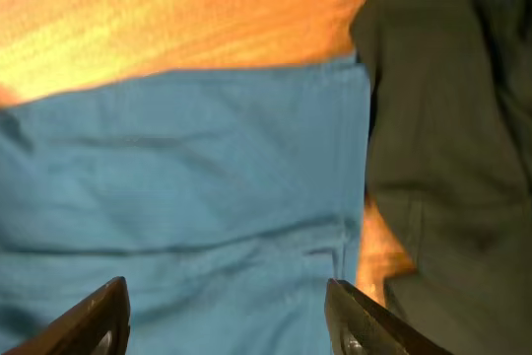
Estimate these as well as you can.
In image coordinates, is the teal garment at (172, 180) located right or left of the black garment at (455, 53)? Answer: left
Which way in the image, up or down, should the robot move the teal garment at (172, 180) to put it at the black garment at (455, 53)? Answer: up
